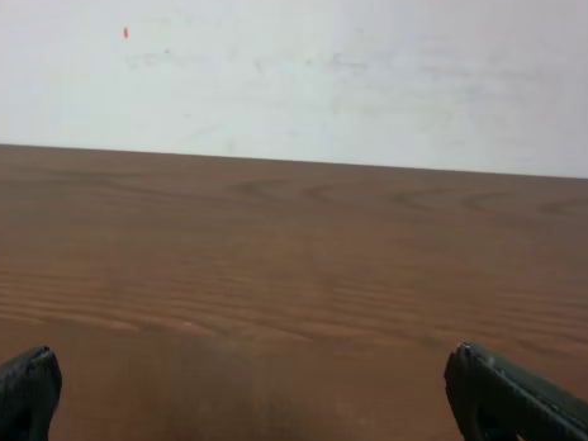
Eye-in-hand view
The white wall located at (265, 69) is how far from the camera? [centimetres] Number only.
55.8
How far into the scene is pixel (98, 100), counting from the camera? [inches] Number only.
22.4
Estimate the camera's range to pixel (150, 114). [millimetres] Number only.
581
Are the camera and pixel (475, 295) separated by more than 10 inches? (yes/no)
yes
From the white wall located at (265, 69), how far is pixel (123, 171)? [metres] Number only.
0.239
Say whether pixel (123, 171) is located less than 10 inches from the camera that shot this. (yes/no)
no
